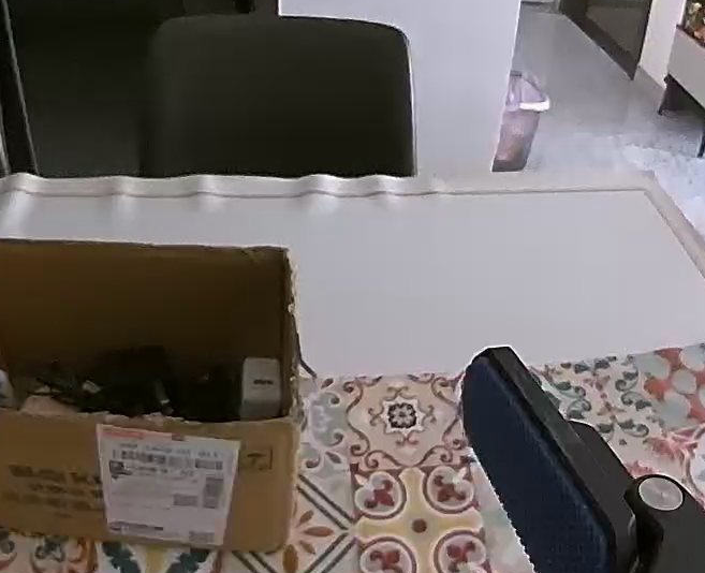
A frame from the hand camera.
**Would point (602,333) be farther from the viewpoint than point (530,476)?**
yep

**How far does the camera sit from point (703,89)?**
228.5 centimeters from the camera.

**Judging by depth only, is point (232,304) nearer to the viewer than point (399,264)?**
yep

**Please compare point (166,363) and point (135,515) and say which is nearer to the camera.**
Point (135,515) is nearer the lens.

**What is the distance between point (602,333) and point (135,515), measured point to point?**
approx 44.8 centimeters

